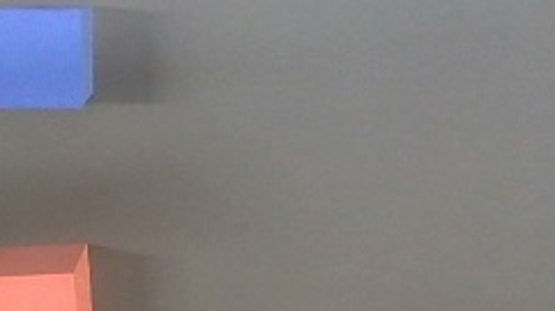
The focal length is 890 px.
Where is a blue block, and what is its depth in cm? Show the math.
Pixel: (33, 49)
Edge pixels: (36, 8), (36, 107)
Apparent span = 107 − 8 = 99 px
True span ≈ 6.0 cm
Depth = focal length × true span ÷ apparent span = 890 × 6.0 ÷ 99 = 53.9 cm
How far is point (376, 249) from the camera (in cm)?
61.7
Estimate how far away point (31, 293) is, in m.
0.551
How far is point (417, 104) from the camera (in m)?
0.605
